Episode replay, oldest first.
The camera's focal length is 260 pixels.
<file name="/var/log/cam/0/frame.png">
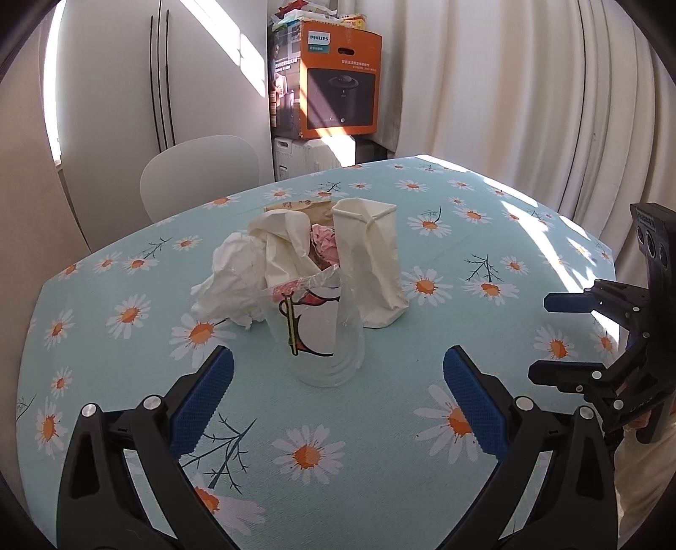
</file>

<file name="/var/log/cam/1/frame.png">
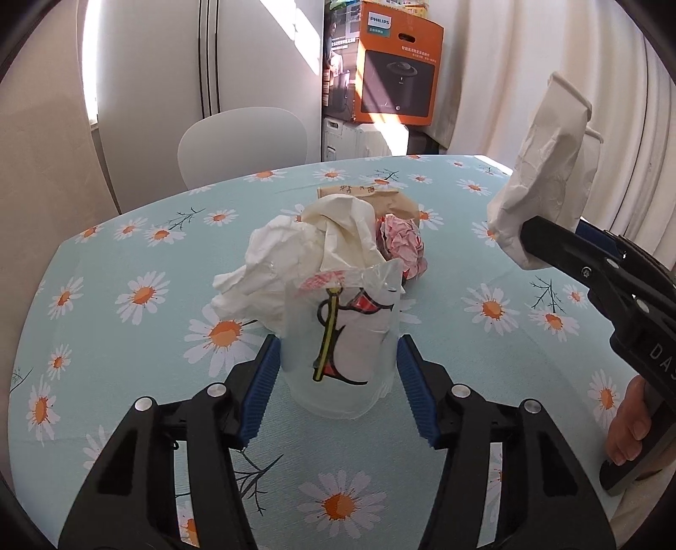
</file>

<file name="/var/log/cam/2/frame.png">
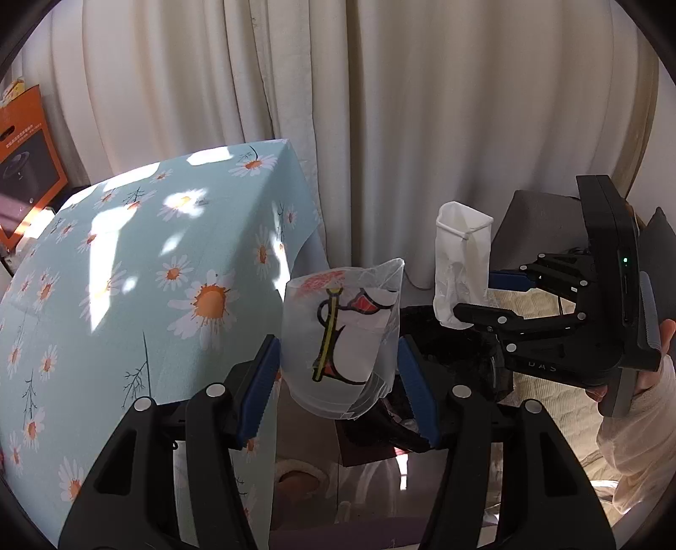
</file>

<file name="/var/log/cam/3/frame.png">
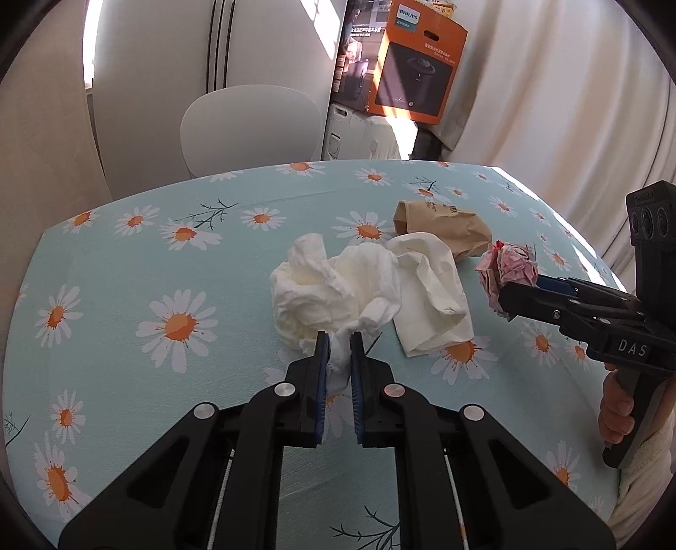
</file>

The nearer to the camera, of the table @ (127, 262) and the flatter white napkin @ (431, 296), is the flatter white napkin.
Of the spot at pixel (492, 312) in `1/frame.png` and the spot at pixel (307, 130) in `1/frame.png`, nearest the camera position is the spot at pixel (492, 312) in `1/frame.png`.
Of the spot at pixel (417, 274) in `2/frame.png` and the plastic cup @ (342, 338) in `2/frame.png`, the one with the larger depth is the spot at pixel (417, 274) in `2/frame.png`.
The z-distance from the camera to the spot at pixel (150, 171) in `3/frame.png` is 77.6 centimeters.
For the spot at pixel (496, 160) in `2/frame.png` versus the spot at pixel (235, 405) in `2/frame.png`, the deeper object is the spot at pixel (496, 160) in `2/frame.png`.
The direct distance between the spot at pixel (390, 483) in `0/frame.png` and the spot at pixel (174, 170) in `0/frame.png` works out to 84.7 centimeters.
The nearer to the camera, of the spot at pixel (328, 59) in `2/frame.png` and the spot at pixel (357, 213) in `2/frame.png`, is the spot at pixel (328, 59) in `2/frame.png`.
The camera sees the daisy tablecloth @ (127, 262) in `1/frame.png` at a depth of 21.3 centimeters.
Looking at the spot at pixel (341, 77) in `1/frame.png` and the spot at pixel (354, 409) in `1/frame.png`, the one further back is the spot at pixel (341, 77) in `1/frame.png`.
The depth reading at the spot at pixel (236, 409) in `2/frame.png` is 6.9 centimeters.
